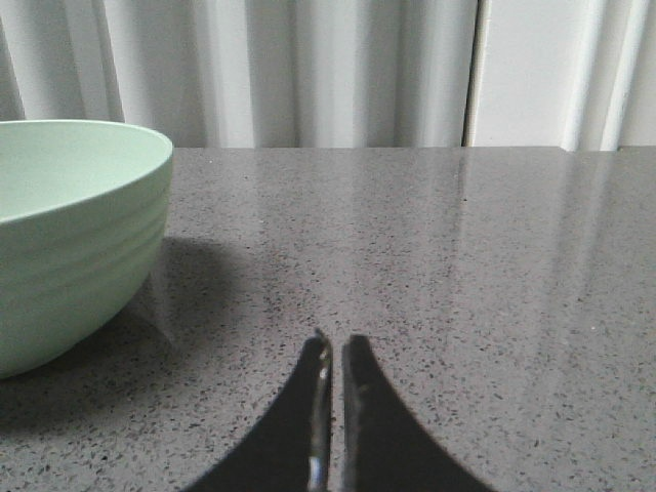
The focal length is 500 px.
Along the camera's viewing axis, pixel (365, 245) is 38.0 centimeters out.
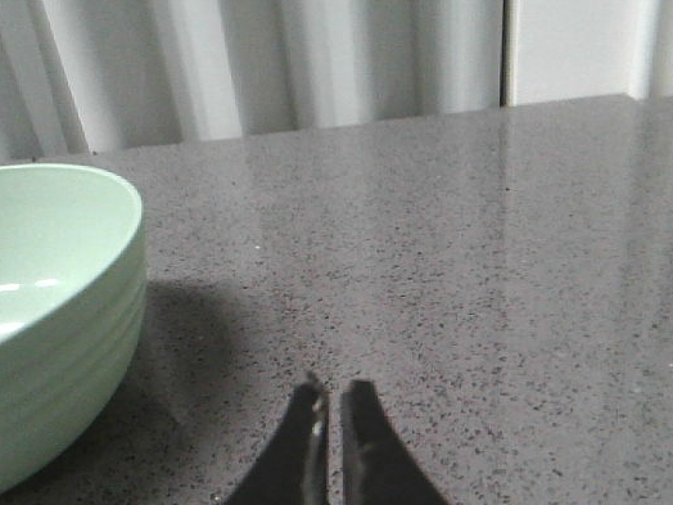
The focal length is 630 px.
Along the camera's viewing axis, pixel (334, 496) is 9.3 centimeters out.
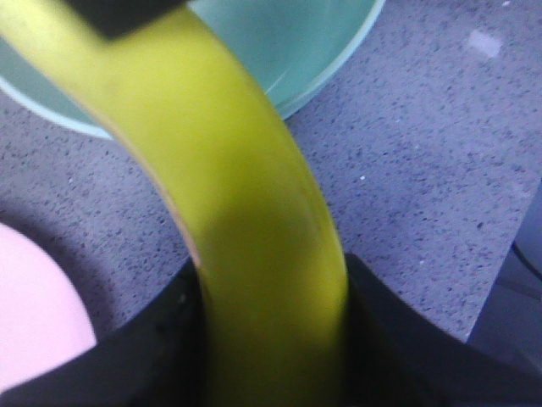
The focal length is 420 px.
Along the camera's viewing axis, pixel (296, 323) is 7.7 centimeters out.
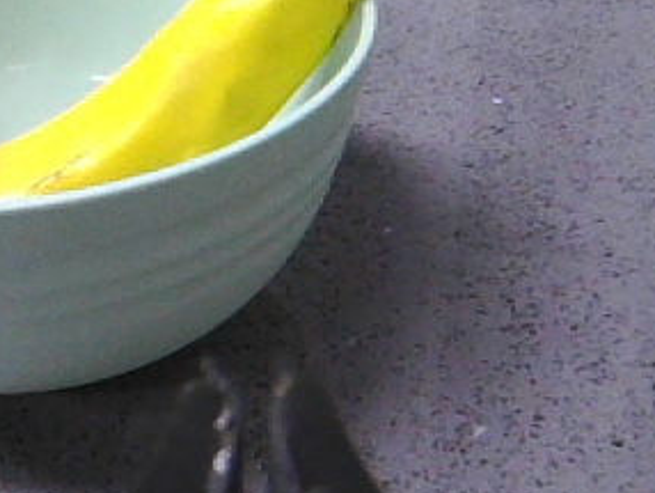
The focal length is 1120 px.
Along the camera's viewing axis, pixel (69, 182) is 30.7 centimeters out.
